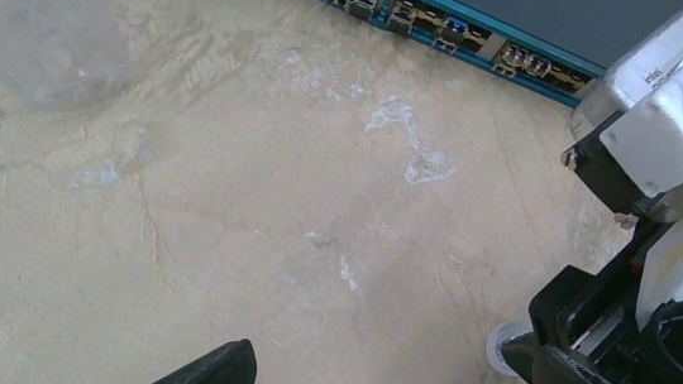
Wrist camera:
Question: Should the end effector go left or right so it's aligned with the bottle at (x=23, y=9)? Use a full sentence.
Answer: From the hand's current position, the bottle at (x=23, y=9) is to the left.

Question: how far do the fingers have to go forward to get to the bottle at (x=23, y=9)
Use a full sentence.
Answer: Measured along the approach axis, the fingertips are short of the bottle at (x=23, y=9) by 131 millimeters.

